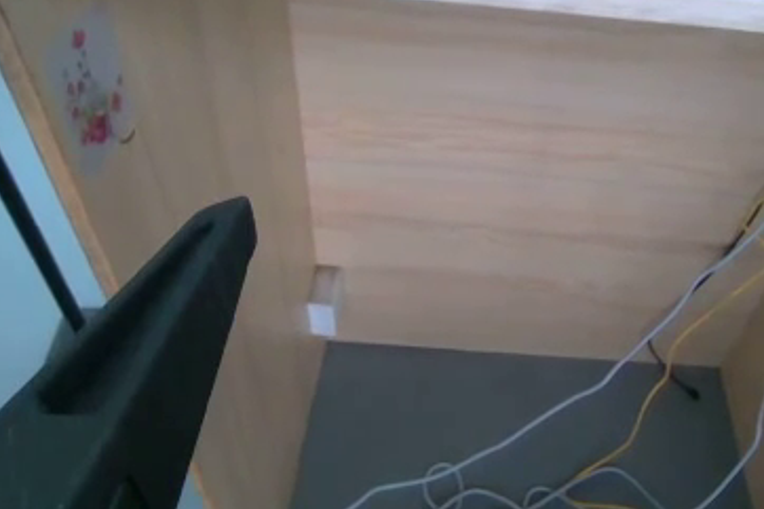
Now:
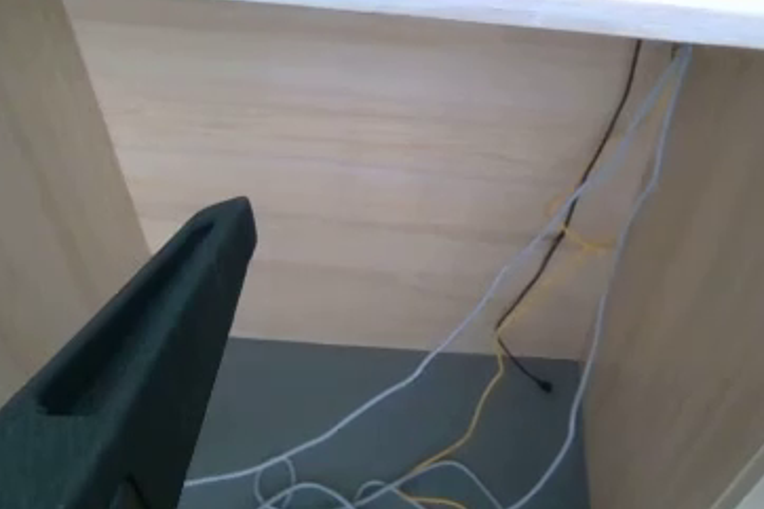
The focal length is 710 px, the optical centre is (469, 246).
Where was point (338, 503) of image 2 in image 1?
out of view
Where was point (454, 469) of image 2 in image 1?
[616, 476]
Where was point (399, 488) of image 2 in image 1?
[566, 495]
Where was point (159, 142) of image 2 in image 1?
[351, 153]
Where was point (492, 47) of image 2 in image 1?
[708, 60]
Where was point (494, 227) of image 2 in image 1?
[667, 235]
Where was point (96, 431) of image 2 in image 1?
on the gripper
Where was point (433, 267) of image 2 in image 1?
[596, 275]
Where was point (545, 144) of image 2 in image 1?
[738, 155]
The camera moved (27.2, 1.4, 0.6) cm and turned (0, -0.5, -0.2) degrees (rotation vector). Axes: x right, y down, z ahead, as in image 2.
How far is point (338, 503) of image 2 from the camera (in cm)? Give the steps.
In image 1: out of view, so can't triangulate
Depth ≈ 109.5 cm
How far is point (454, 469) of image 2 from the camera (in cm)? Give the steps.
In image 1: (616, 476)
Lens distortion: small
Corrected for the turn = (616, 476) rotated by (0, 0.5, 0.2) degrees = (622, 477)
Shift in x = 622 − 454 = 168 px
Pixels from centre = 622 − 469 = 153 px
Depth = (focal length × move right − pixels from centre × move ahead) / shift = (710 × 27.2 − 153 × 0.6) / 168 = (19312 − 91.8) / 168 = 19220.2 / 168 = 114.4 cm
